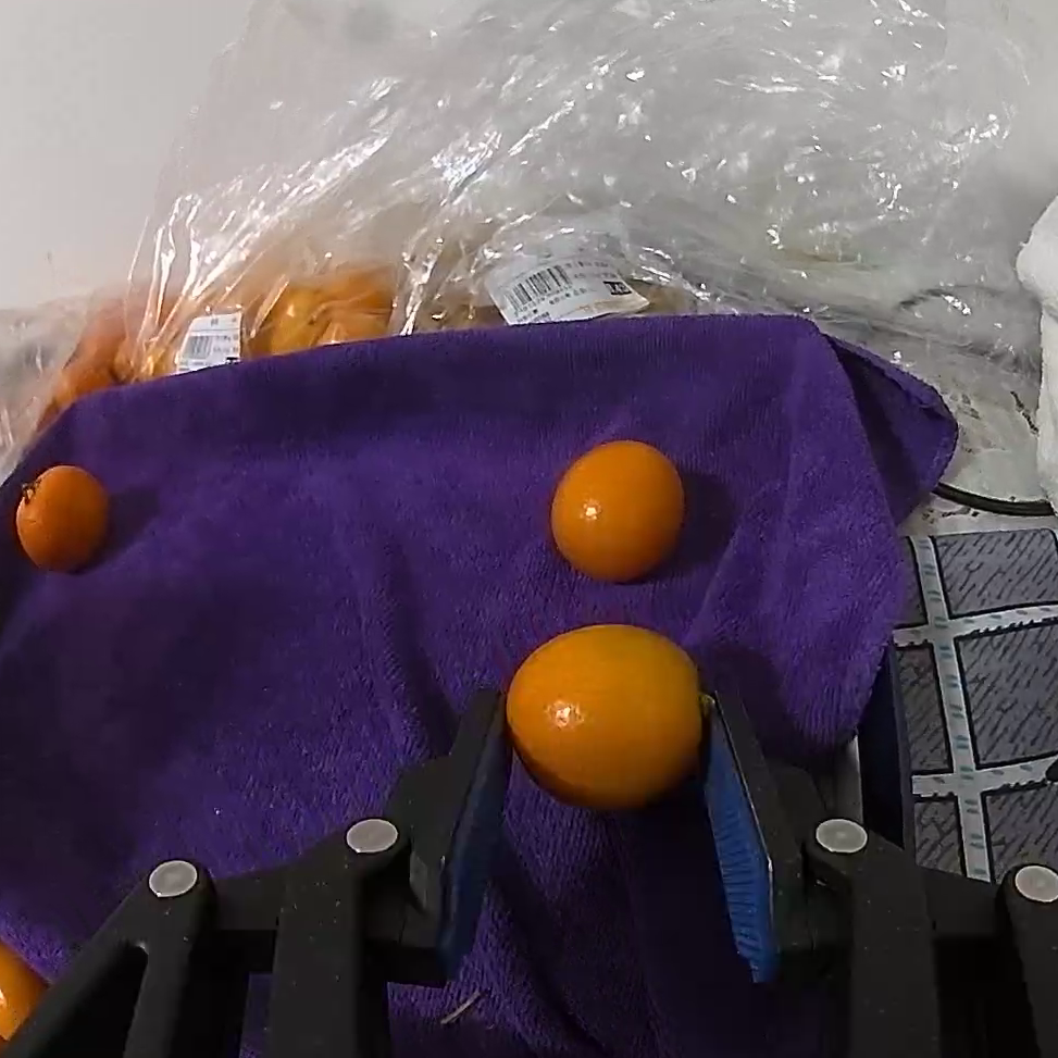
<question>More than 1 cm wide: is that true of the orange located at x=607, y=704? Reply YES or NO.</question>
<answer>YES</answer>
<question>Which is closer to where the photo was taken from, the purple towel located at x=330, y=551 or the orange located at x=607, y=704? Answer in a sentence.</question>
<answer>From the camera's viewpoint, the closer of the purple towel located at x=330, y=551 and the orange located at x=607, y=704 is the orange.</answer>
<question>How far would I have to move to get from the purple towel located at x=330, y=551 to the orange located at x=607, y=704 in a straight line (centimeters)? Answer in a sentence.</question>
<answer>Measured point to point, the purple towel located at x=330, y=551 and the orange located at x=607, y=704 are 12.6 cm apart.</answer>
